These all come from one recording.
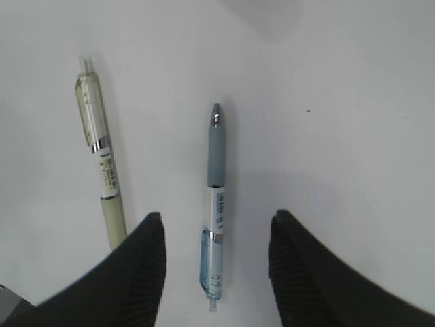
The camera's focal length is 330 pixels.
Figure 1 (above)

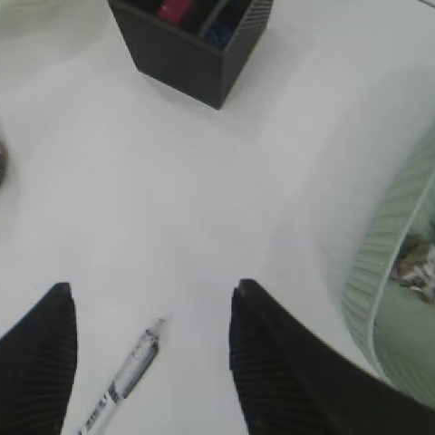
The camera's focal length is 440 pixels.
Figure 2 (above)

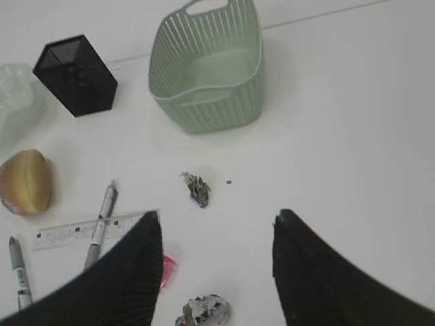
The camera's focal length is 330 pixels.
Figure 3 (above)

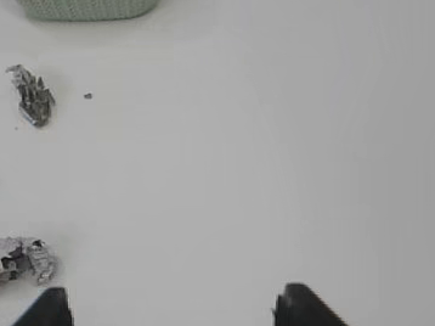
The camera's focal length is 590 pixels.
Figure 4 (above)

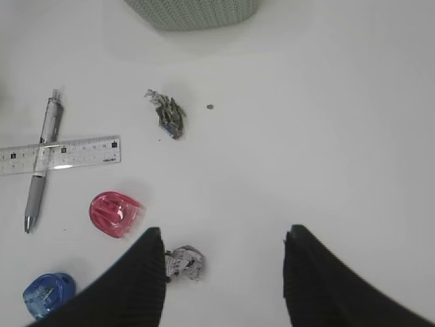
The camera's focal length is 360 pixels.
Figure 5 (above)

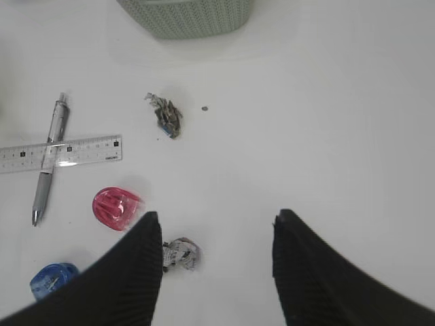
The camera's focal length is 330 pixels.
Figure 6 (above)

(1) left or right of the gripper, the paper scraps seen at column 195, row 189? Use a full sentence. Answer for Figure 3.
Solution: Horizontally, the paper scraps seen at column 195, row 189 is offset from the gripper to the left.
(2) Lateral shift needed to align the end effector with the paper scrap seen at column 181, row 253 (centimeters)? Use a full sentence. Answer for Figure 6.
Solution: The arm's lateral step to align the jaws with the paper scrap seen at column 181, row 253 is 2.8 cm to the left.
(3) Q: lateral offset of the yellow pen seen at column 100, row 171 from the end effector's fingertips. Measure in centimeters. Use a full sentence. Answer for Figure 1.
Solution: Taken left-right from the claw, the yellow pen seen at column 100, row 171 is located 7.6 cm to the left.
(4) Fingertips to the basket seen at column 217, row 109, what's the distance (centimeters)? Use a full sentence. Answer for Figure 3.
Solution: The gap between the jaw tips and the basket seen at column 217, row 109 is about 31.2 cm.
